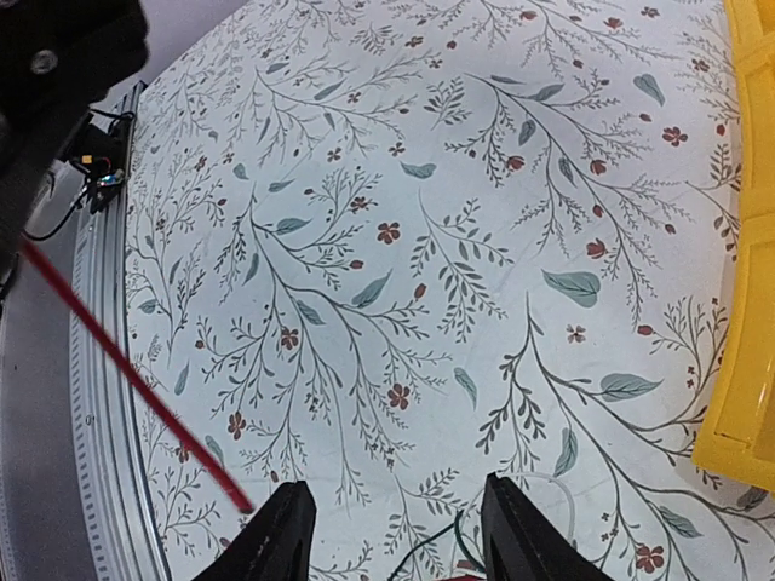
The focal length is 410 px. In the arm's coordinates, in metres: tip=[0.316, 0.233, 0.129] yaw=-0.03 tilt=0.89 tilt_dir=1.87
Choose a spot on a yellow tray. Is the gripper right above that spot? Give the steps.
Yellow tray: pixel (735, 441)
Going straight down, the gripper lands at: (481, 468)
Offset right in the image ≈ 0.117 m
Offset up in the image ≈ -0.002 m
Image right, in the arm's axes = (cos(yaw), sin(yaw)) = (cos(-0.03), sin(-0.03)) = (1.000, -0.030)
Image up, in the arm's axes = (-sin(yaw), cos(yaw)) = (0.030, 1.000)
Move = offset right * image right + offset up * image up = 0.117 * (1.000, -0.030) + (-0.002) * (0.030, 1.000) = (0.117, -0.006) m
Target = tip + move = (0.316, 0.233) + (0.117, -0.006) = (0.433, 0.227) m
Distance to move = sqrt(0.117^2 + (-0.006)^2) = 0.117 m
Lined up (within 0.02 m)? 0.117 >= 0.02, so no
